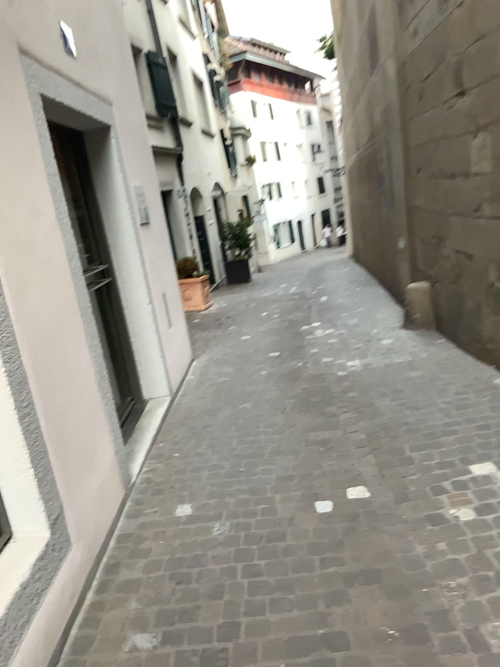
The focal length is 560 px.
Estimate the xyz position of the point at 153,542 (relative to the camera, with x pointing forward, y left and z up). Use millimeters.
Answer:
(2539, 444, -959)

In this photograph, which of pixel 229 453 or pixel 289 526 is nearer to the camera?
pixel 289 526

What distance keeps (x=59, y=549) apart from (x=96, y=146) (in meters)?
2.86

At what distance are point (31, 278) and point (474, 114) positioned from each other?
3.25 m

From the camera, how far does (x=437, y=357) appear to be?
458cm

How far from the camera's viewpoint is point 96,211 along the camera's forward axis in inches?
161

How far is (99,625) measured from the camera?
2.07 m

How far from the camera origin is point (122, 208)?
162 inches

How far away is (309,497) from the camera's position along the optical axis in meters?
2.76

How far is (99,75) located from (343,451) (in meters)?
2.92

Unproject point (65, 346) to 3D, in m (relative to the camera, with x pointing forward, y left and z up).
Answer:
(2.44, 0.81, -0.07)

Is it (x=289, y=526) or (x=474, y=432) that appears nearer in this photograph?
(x=289, y=526)

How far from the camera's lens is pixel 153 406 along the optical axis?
165 inches

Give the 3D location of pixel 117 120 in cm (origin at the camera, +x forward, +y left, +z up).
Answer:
(414, 99, 157)

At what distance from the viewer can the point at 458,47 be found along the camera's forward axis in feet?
13.2

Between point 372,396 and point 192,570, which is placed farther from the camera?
point 372,396

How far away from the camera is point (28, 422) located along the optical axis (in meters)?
2.02

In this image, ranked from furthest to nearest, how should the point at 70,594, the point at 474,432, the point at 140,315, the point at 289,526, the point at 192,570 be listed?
the point at 140,315 > the point at 474,432 > the point at 289,526 > the point at 192,570 > the point at 70,594

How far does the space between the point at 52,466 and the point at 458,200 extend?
11.9 feet

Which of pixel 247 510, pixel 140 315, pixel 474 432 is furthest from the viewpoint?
pixel 140 315

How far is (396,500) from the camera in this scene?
263 cm

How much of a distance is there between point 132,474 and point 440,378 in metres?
2.30

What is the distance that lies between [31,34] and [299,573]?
2704mm
